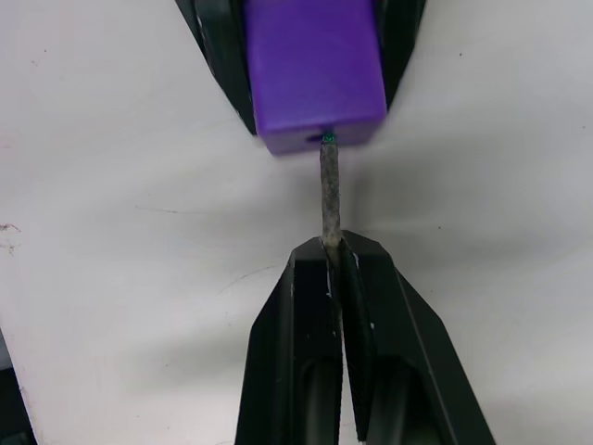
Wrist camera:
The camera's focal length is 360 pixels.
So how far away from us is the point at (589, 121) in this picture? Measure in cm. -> 10.0cm.
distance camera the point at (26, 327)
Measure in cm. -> 10.7cm.
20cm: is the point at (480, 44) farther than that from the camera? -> No.
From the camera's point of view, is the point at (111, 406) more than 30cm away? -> No.
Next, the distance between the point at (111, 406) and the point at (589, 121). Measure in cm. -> 16.1cm.
